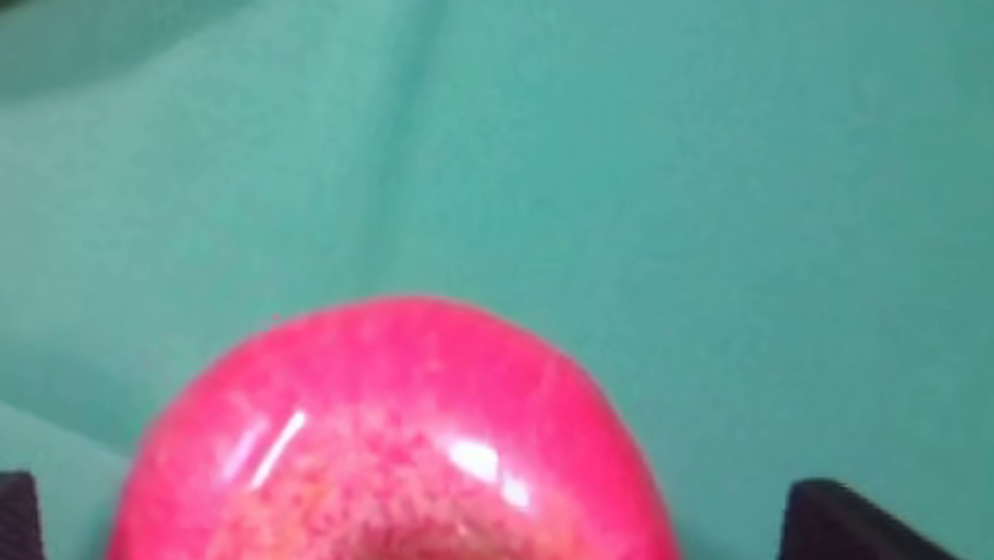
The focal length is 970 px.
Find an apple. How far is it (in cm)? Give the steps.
Position in the image: (391, 549)
Opposite edges: (115, 529), (671, 529)
Apparent size = 671 - 115 = 556 px
True size: about 6.3 cm
Distance = focal length * true size / apparent size = 970 * 6.3 / 556 = 11.0 cm
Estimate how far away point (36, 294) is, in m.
0.177
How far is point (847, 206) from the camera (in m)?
0.182
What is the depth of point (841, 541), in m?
0.103
